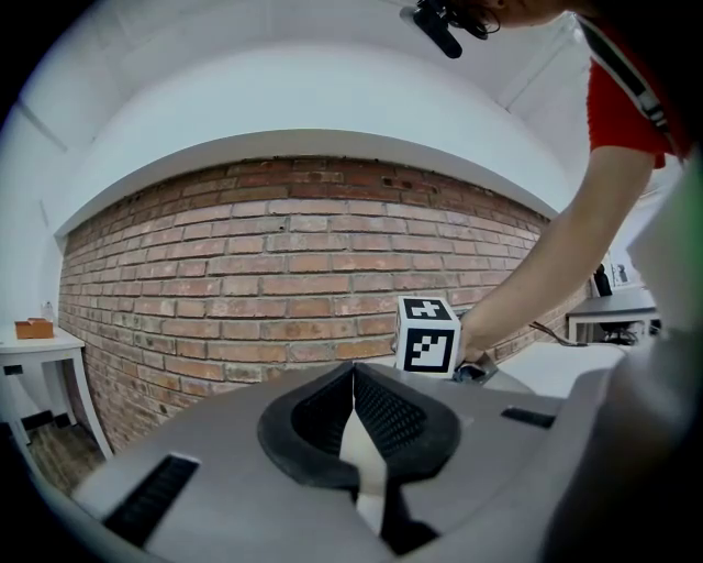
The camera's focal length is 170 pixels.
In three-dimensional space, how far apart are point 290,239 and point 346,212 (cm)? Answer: About 18.6 centimeters
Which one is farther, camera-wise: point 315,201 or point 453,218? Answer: Point 453,218
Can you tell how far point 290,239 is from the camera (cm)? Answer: About 44.6 centimeters
